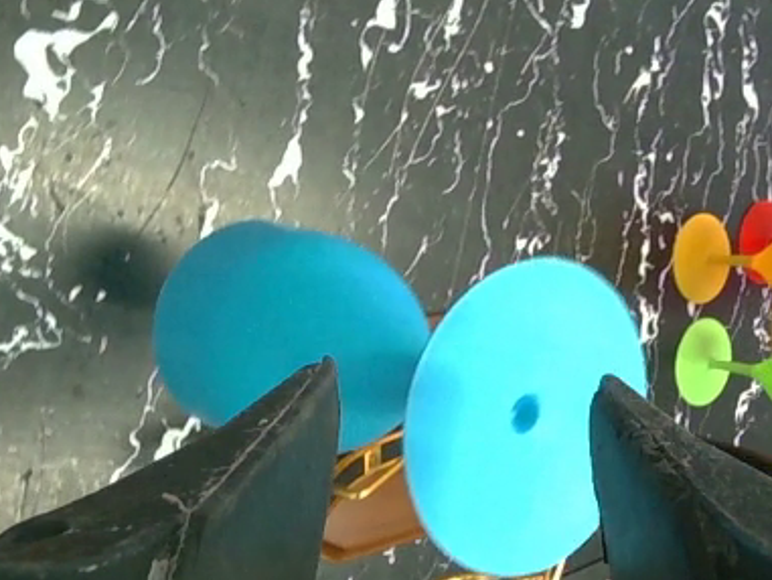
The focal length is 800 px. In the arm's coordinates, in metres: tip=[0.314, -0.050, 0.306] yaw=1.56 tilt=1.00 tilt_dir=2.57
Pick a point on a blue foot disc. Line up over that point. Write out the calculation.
Blue foot disc: pixel (525, 420)
Going straight down, the gripper lands at: (192, 316)
Offset right in the picture ≈ 0.037 m
Offset up in the picture ≈ -0.017 m
Picture right, in the arm's axes = (cos(yaw), sin(yaw)) = (cos(1.56), sin(1.56)) = (0.011, 1.000)
Picture up, in the arm's axes = (-sin(yaw), cos(yaw)) = (-1.000, 0.011)
Move = offset right × picture right + offset up × picture up = 0.037 × (0.011, 1.000) + (-0.017) × (-1.000, 0.011) = (0.017, 0.037) m
Goal = tip + move = (0.314, -0.050) + (0.017, 0.037) = (0.331, -0.013) m
Length of the move = √(0.017² + 0.037²) = 0.041 m
Lined up already (within 0.02 m)? 0.041 ≥ 0.02, so no
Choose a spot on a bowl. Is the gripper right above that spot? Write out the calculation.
Bowl: pixel (274, 325)
Going straight down, the gripper lands at: (192, 316)
Offset right in the picture ≈ 0.014 m
Offset up in the picture ≈ -0.001 m
Picture right, in the arm's axes = (cos(yaw), sin(yaw)) = (cos(1.56), sin(1.56)) = (0.011, 1.000)
Picture up, in the arm's axes = (-sin(yaw), cos(yaw)) = (-1.000, 0.011)
Move = offset right × picture right + offset up × picture up = 0.014 × (0.011, 1.000) + (-0.001) × (-1.000, 0.011) = (0.001, 0.014) m
Goal = tip + move = (0.314, -0.050) + (0.001, 0.014) = (0.315, -0.036) m
Length of the move = √(0.001² + 0.014²) = 0.014 m
Lined up (within 0.02 m)? 0.014 < 0.02, so yes
